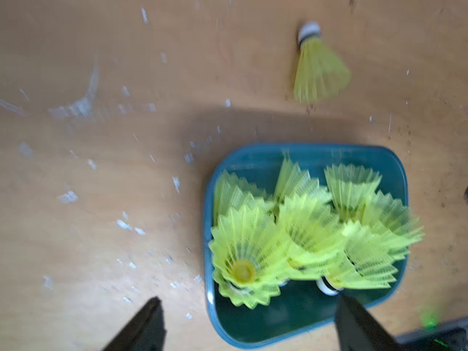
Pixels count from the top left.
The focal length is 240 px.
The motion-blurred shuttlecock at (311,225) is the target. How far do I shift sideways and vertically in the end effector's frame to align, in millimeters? right 68, down 70
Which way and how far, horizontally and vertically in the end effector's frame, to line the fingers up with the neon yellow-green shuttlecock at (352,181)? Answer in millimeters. right 127, down 53
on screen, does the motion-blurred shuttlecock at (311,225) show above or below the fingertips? above
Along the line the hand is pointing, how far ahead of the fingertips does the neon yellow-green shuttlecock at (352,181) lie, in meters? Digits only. 0.185
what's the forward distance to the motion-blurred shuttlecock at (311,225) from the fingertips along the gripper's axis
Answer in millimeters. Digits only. 133
